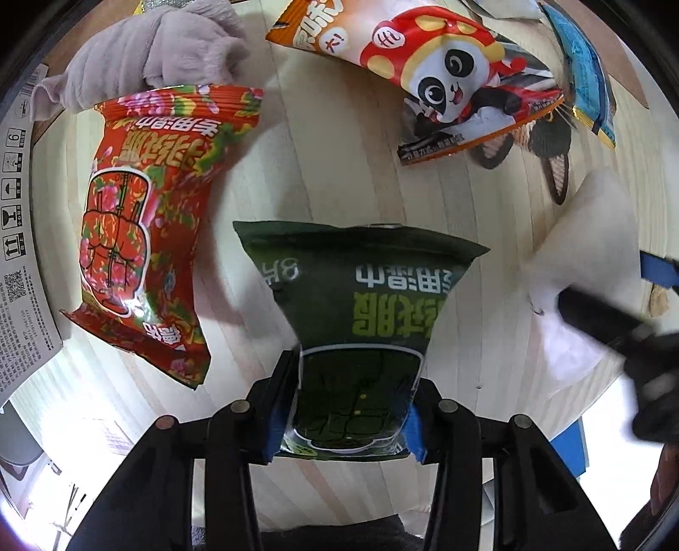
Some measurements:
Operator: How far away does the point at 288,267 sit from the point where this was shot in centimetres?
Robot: 7.4
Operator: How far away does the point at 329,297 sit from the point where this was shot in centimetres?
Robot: 7.5
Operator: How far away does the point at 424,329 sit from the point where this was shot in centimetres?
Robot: 7.7
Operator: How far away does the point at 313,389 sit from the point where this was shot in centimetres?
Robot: 8.1
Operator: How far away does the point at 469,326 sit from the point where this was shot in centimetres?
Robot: 12.3
